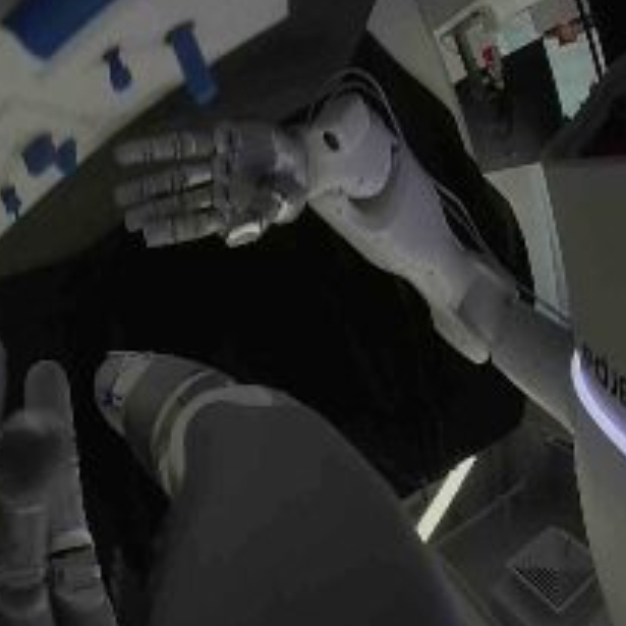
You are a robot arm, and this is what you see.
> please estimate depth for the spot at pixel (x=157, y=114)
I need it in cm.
38.1
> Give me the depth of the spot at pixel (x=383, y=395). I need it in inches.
56.8
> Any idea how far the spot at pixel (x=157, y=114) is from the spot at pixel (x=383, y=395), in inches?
46.7
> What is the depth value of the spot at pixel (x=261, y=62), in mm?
423
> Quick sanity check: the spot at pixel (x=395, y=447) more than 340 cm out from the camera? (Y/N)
N
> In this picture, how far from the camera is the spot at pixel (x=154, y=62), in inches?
10.7
